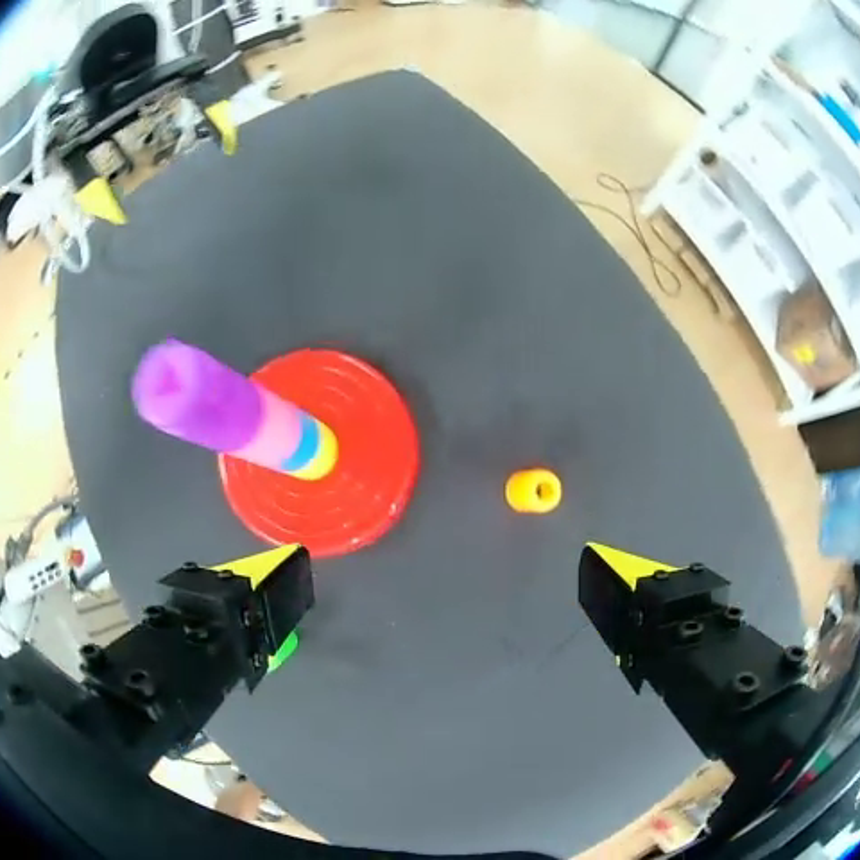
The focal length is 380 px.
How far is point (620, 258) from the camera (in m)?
0.367
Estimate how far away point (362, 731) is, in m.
0.252
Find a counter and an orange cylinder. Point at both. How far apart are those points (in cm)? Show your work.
Counter: pixel (448, 235), depth: about 35.2 cm
Orange cylinder: pixel (534, 490), depth: about 26.3 cm
Offset in the image plane: about 24.4 cm
Depth offset = 35.2 - 26.3 = 8.9 cm
Total distance = sqrt(offset in the image plane^2 + depth offset^2) = sqrt(24.4^2 + 8.9^2) = 26.0 cm
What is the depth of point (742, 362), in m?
1.180
